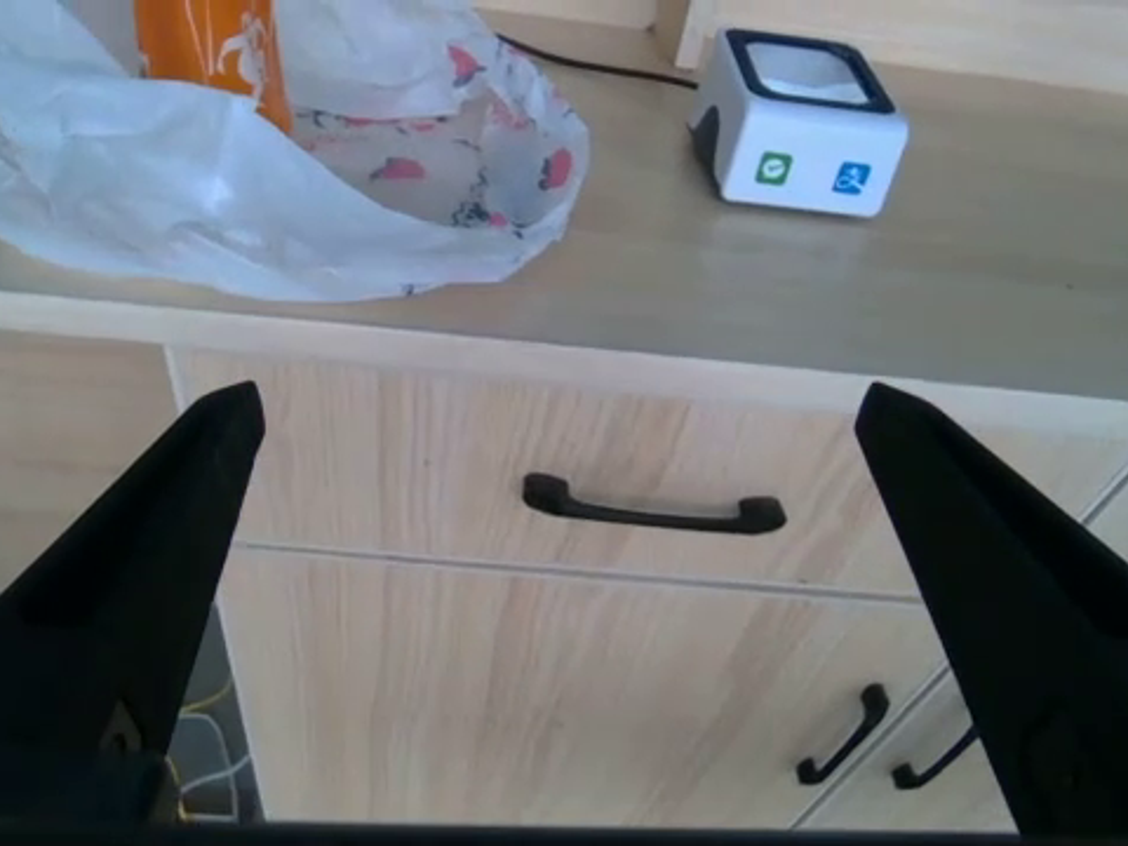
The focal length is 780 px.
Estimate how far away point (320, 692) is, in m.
0.51
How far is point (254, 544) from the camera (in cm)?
40.2
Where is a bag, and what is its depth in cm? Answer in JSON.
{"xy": [142, 179], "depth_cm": 24.6}
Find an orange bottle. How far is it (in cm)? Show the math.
Location: (210, 43)
Edges: (149, 66), (280, 66)
Size in the image = 280 - 149 = 131 px
True size ≈ 6.0 cm
Distance from the camera = focal length × true size / size in the image = 780 × 6.0 / 131 = 35.7 cm
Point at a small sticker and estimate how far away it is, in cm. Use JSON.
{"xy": [774, 172], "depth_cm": 42.4}
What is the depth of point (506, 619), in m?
0.44
